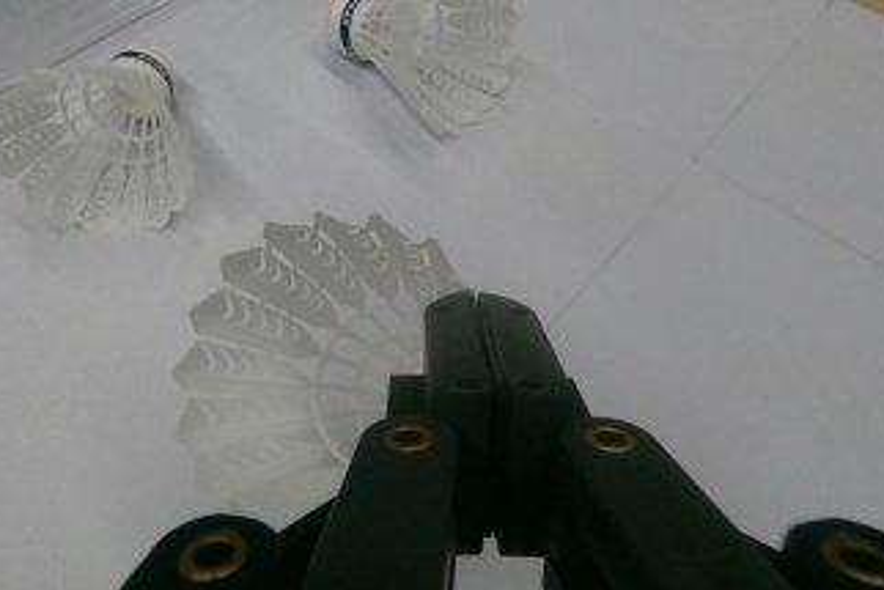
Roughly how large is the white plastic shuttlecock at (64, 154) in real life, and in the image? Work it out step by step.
Physical size ~ 6.5 cm
Opposite edges: (1, 167), (176, 132)
Size in the image = sqrt((176 - 1)**2 + (167 - 132)**2) = 178 px
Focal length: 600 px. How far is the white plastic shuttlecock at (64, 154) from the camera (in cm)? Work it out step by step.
Distance = focal length * physical size / size in the image = 600 * 6.5 / 178 = 21.9 cm
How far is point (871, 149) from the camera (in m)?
0.253
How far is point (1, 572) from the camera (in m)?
0.168
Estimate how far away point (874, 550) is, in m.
0.058
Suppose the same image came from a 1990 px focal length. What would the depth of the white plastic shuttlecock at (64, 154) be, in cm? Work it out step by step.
Distance = focal length * physical size / size in the image = 1990 * 6.5 / 178 = 72.7 cm
